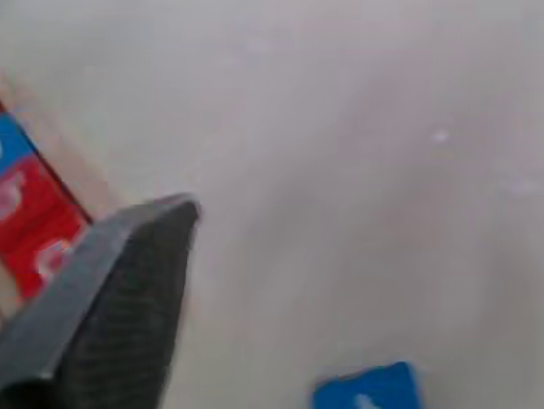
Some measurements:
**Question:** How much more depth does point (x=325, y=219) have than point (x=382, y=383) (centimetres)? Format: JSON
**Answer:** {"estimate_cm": 4.1}

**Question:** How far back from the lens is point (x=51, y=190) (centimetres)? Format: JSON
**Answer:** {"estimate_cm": 23.0}

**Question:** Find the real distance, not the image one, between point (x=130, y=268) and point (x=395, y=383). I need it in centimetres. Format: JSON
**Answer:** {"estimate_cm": 10.9}

